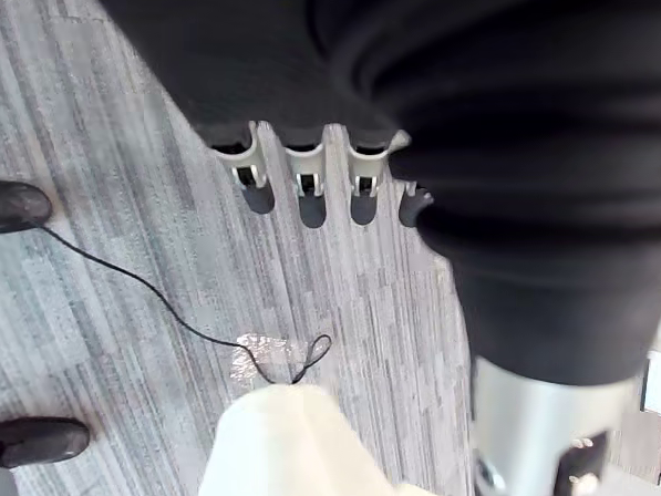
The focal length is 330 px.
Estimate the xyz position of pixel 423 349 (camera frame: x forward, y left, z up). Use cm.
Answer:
(107.1, -30.4, -33.2)

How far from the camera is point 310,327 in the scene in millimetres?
783

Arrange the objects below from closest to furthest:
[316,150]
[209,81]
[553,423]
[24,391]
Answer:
[553,423] → [209,81] → [316,150] → [24,391]

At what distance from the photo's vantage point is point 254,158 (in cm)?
14.6

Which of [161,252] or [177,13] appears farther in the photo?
[161,252]

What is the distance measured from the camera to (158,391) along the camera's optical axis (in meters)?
0.59

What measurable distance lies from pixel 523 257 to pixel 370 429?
1.04m

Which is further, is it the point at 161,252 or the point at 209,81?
the point at 161,252

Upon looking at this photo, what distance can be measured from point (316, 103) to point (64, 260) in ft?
1.89

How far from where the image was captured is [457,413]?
1.26 metres

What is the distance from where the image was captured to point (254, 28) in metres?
0.07

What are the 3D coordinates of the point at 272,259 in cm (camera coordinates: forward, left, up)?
(70.5, 11.8, -2.5)

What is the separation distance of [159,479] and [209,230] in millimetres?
458

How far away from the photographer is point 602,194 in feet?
0.15

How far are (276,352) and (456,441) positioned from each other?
97.2 cm

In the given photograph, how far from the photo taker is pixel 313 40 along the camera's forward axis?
0.06m

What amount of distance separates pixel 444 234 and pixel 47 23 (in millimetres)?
640

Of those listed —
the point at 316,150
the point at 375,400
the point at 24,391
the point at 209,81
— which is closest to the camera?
the point at 209,81

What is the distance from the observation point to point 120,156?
535 mm

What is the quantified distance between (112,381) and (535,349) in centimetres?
65.9

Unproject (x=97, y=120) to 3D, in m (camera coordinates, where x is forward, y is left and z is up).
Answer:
(0.516, 0.334, 0.183)

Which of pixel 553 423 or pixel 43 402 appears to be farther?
pixel 43 402

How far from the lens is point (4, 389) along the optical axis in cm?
48.3
